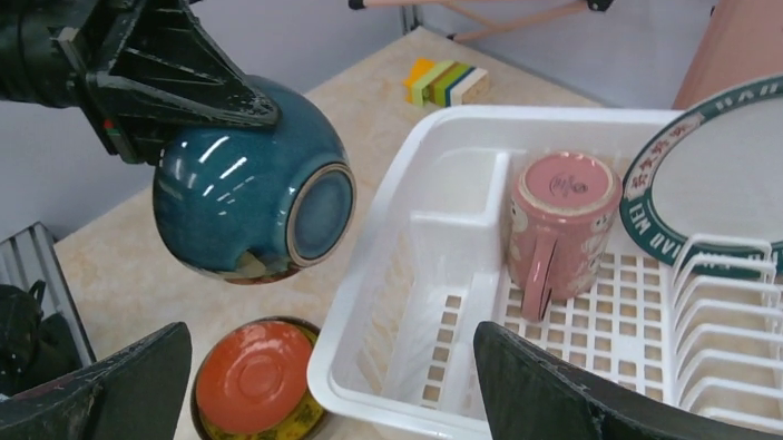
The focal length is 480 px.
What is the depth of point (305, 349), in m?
0.473
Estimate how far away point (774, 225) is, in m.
0.406
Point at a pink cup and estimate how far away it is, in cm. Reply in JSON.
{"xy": [566, 192], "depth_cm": 39.5}
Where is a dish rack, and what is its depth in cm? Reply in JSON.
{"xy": [697, 339], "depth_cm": 41.6}
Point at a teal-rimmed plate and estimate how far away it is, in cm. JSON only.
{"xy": [721, 179], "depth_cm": 39.3}
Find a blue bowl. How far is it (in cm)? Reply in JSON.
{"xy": [255, 186], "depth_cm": 23.3}
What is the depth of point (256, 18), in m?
0.736
